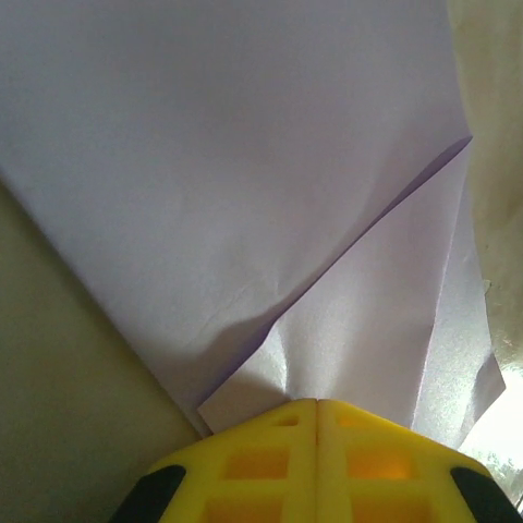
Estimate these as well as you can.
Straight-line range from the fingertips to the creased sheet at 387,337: 29 mm.
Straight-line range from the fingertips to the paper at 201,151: 61 mm.
